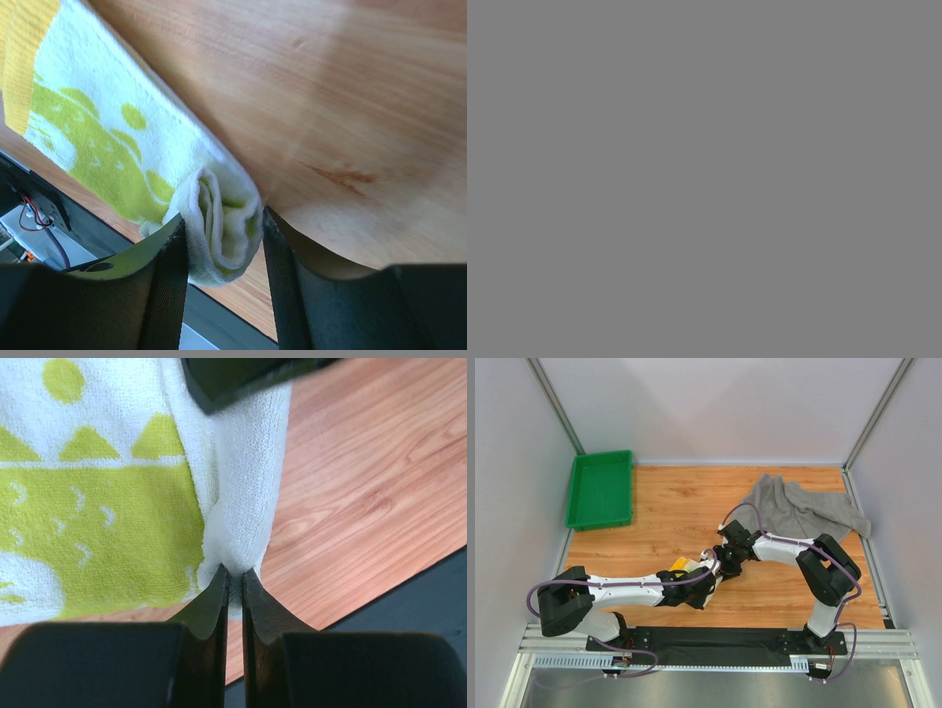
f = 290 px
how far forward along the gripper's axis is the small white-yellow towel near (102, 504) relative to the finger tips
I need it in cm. about 1.6 cm
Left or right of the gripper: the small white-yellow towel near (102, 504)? left
